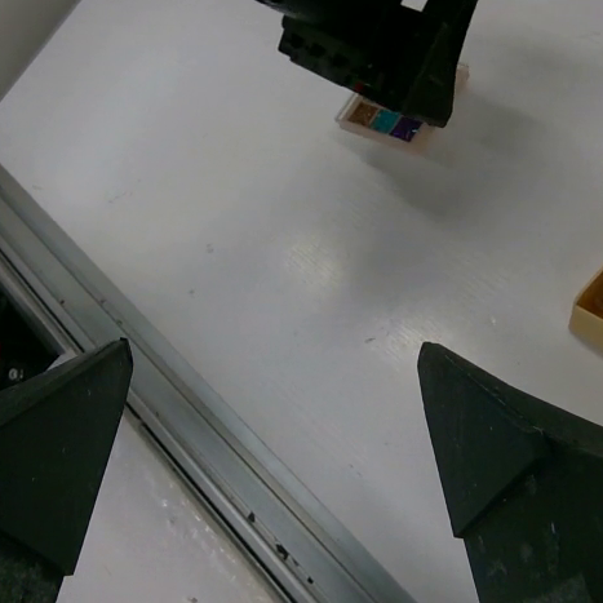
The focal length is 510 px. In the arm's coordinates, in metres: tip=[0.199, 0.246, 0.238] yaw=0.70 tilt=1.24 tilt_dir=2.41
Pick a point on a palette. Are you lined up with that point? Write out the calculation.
Palette: at (362, 118)
Spot straight below the gripper: (408, 420)
Offset right in the image ~ -0.011 m
Offset up in the image ~ 0.215 m
Image right, in the arm's axes = (cos(yaw), sin(yaw)) = (cos(0.70), sin(0.70)) = (0.765, 0.644)
Image up, in the arm's axes = (-sin(yaw), cos(yaw)) = (-0.644, 0.765)
Move = offset right * image right + offset up * image up = -0.011 * (0.765, 0.644) + 0.215 * (-0.644, 0.765) = (-0.147, 0.157) m
Goal = tip + move = (0.199, 0.246) + (-0.147, 0.157) = (0.052, 0.403) m
Distance to move = sqrt((-0.147)**2 + 0.157**2) = 0.215 m
Lined up (within 0.02 m)? 0.215 >= 0.02, so no
